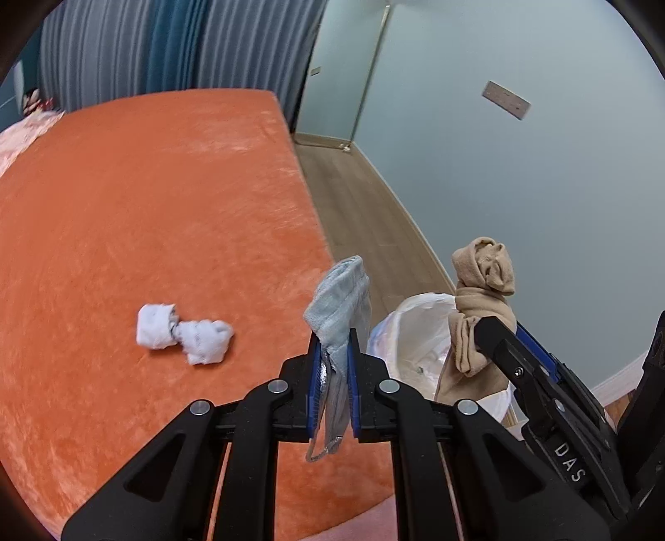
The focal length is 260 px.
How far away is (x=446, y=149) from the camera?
1099 millimetres

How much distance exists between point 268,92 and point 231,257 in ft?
3.978

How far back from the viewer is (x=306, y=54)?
1.342 metres

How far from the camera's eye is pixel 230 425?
6.5 centimetres

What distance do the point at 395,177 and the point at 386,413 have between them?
1.634 meters

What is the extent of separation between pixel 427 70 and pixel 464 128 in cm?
49.9

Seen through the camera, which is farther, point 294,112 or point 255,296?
point 294,112

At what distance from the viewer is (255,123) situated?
0.764 m

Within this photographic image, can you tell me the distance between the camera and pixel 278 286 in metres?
0.381

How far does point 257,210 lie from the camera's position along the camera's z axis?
1.556 ft

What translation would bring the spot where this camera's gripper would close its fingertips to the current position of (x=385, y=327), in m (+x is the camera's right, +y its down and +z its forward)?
(0.077, 0.048, 0.234)

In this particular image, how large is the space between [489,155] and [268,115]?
0.937 meters

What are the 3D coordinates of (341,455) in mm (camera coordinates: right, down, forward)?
(11, 218, 247)

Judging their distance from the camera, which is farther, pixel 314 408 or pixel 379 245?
pixel 379 245

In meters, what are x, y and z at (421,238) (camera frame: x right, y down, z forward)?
(0.483, -0.179, 1.341)

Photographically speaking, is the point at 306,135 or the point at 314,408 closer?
the point at 314,408

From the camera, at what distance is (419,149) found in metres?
1.277

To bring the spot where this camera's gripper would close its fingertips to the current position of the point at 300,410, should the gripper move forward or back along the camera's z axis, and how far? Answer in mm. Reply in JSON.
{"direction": "back", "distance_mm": 61}

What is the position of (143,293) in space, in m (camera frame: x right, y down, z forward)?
(-0.281, 0.033, 0.304)

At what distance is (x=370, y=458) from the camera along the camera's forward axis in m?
0.252

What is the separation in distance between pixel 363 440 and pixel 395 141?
1.701 m

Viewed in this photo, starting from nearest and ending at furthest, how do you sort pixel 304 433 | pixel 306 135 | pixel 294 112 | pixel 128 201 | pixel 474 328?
pixel 304 433 < pixel 474 328 < pixel 128 201 < pixel 294 112 < pixel 306 135

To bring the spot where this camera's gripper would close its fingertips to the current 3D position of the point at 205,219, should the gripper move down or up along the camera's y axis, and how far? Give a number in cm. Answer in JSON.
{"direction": "up", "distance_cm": 12.9}

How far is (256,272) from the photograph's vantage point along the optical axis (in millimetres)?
386

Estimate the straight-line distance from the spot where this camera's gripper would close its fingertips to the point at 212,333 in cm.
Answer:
20.0

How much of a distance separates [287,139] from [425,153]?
85.7 cm

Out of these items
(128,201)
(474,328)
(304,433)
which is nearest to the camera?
(304,433)
